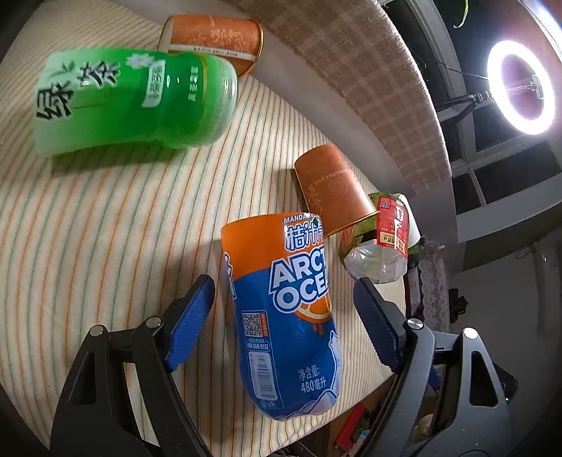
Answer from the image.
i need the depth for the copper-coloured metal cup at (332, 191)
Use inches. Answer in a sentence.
In this image, the depth of the copper-coloured metal cup at (332, 191) is roughly 7.8 inches.
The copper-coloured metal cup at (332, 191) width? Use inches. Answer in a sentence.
A grasp on the copper-coloured metal cup at (332, 191) requires a jaw opening of about 2.2 inches.
